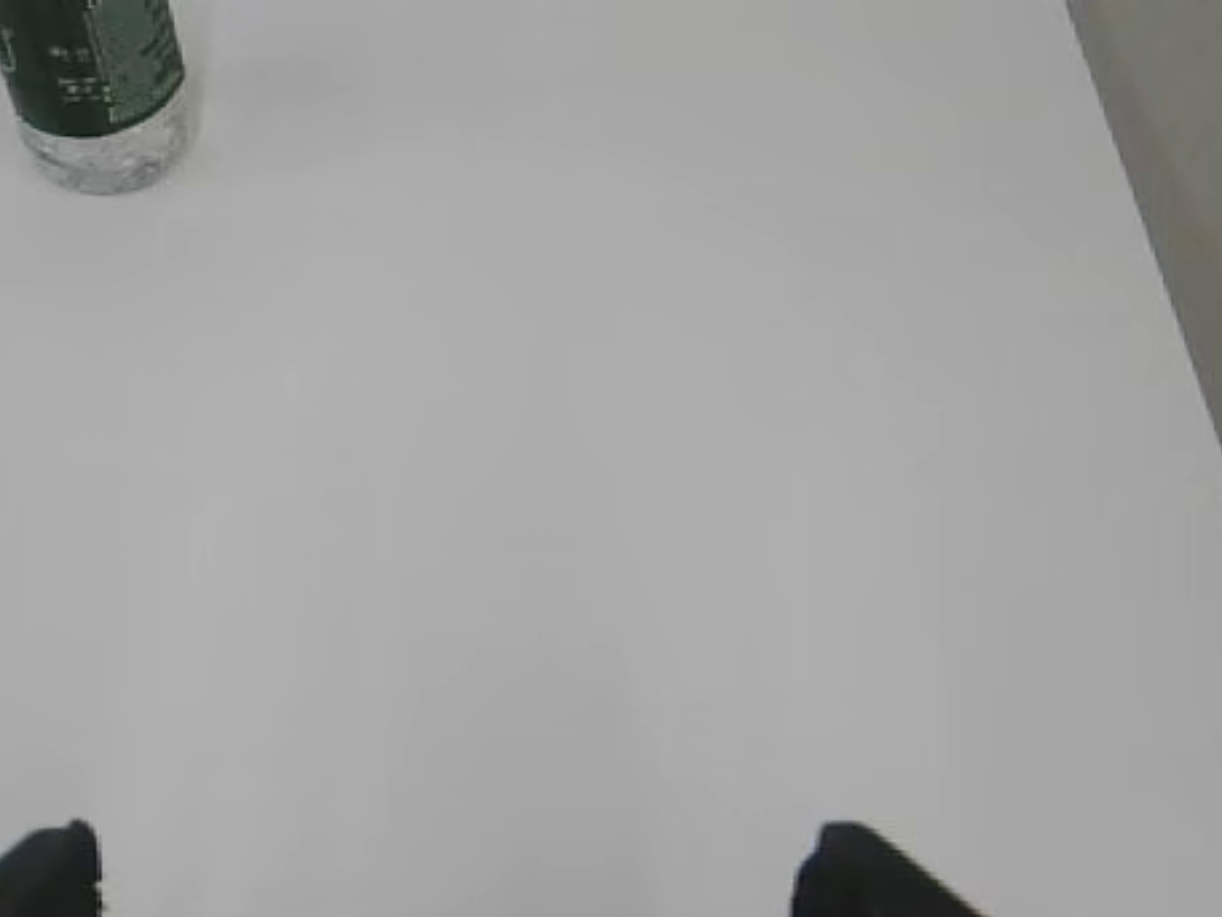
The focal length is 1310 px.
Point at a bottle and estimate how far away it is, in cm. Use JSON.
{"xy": [84, 81], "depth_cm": 40.6}
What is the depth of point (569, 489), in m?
0.403
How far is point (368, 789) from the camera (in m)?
0.349
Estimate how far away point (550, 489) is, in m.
0.402
